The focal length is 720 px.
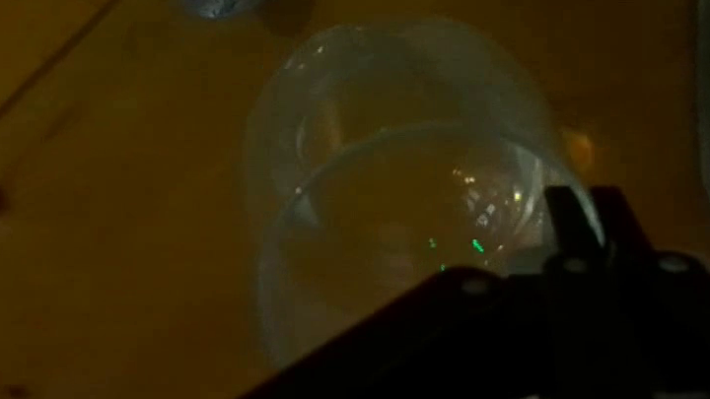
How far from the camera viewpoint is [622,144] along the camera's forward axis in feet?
0.941

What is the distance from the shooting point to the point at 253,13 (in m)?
0.289

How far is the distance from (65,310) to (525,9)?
273 mm

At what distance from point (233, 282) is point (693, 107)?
0.740ft

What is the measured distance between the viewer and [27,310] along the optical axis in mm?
396

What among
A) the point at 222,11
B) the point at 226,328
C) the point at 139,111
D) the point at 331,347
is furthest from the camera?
the point at 226,328

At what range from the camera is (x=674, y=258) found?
0.124 meters

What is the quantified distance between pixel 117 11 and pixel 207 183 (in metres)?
0.082

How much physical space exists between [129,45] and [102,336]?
16.3 centimetres

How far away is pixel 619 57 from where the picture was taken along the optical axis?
26.9 centimetres

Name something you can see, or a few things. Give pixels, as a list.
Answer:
- glass (403,204)

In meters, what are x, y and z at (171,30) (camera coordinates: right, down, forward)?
(-0.073, -0.069, 0.300)

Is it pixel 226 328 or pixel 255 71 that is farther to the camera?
pixel 226 328

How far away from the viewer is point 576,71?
27.5 centimetres

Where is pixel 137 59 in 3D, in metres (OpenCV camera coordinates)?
(-0.088, -0.058, 0.310)

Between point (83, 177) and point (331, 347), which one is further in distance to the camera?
point (83, 177)

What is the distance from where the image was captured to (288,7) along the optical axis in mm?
285

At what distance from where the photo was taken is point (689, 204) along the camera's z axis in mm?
295
